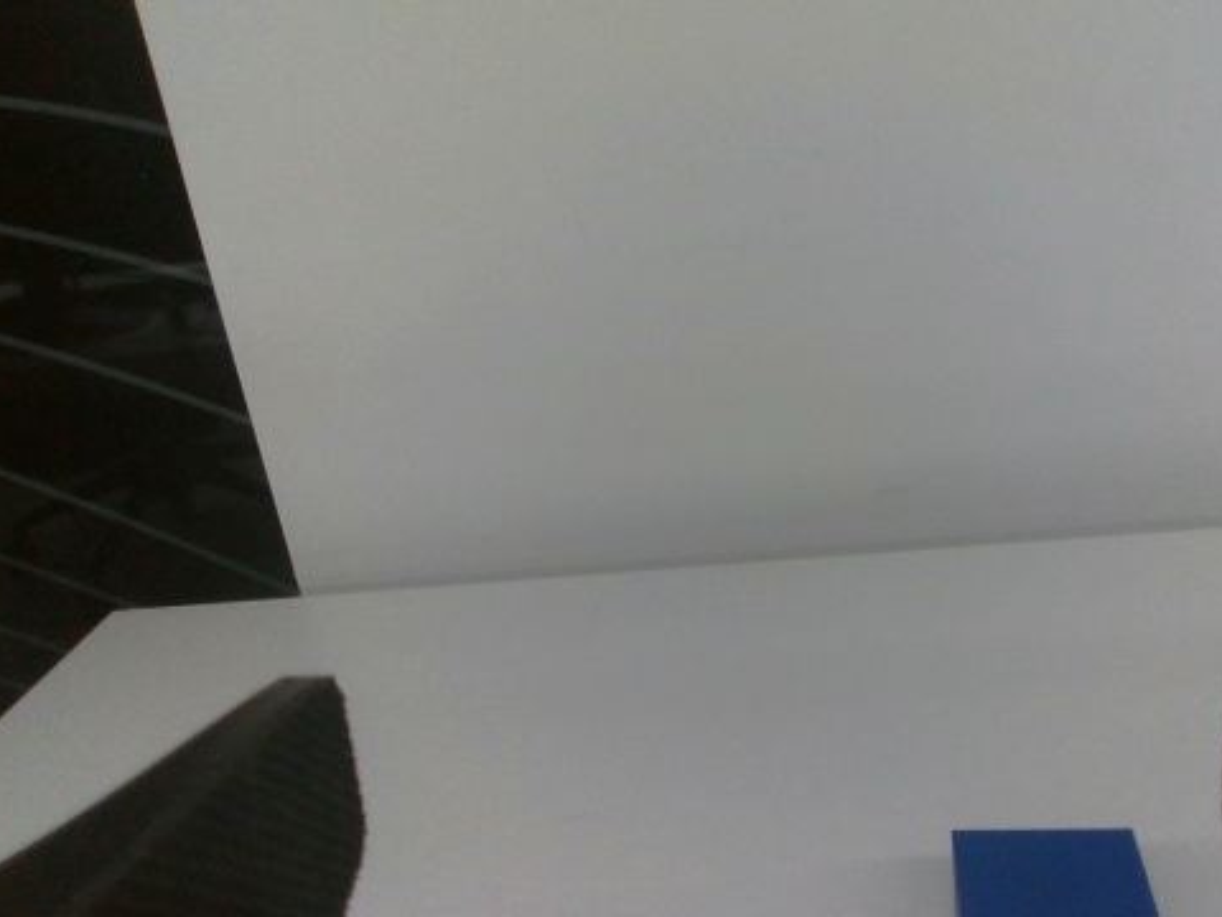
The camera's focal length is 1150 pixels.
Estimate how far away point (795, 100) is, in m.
0.565
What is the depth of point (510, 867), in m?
0.408
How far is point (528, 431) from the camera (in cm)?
63.2
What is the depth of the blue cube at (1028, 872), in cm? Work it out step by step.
Physical size ≈ 5.2 cm
Opposite edges: (955, 872), (1146, 872)
Apparent size = 1146 - 955 = 191 px
Depth = focal length × physical size / apparent size = 1150 × 5.2 / 191 = 31.3 cm
